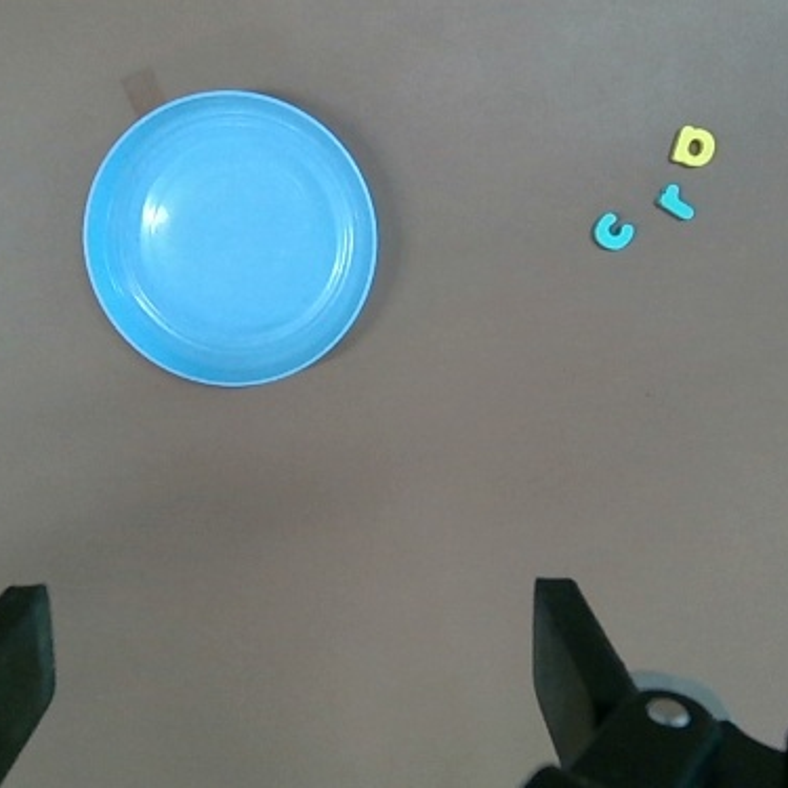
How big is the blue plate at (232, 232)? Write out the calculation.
True size: about 19.7 cm
Opposite edges: (126, 133), (336, 343)
Apparent size = sqrt((336 - 126)^2 + (343 - 133)^2) = 297 px
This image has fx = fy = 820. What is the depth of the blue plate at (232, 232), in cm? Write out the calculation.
Depth = focal length * true size / apparent size = 820 * 19.7 / 297 = 54.4 cm
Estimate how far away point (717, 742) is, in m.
0.099
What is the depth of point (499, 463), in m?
0.586
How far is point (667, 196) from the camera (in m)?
0.552
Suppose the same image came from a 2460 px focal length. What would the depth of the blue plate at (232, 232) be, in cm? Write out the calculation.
Depth = focal length * true size / apparent size = 2460 * 19.7 / 297 = 163.2 cm
